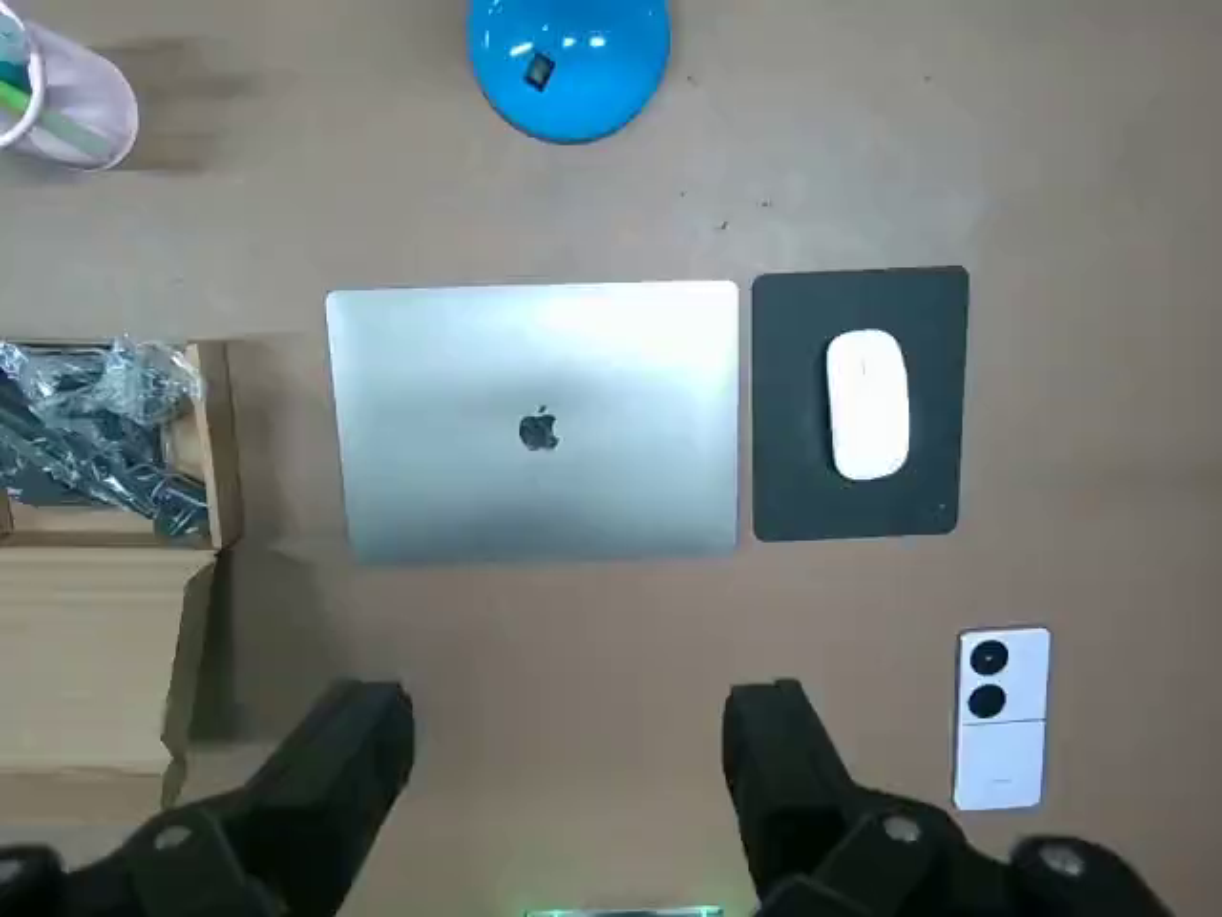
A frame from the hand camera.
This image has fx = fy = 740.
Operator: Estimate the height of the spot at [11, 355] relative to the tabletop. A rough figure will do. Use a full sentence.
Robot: Relative to the tabletop, the height of the spot at [11, 355] is 4 cm.
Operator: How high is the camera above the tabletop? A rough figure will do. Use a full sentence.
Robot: The camera is 57 cm above the tabletop.
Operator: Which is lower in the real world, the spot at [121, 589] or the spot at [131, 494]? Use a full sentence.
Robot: Of the spot at [121, 589] and the spot at [131, 494], the spot at [131, 494] is lower.
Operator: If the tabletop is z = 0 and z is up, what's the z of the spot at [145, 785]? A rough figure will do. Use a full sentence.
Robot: Measured up from the tabletop, the spot at [145, 785] is at 11 cm.
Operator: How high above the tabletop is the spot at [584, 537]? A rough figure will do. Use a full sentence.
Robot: Measured up from the tabletop, the spot at [584, 537] is at 0 cm.
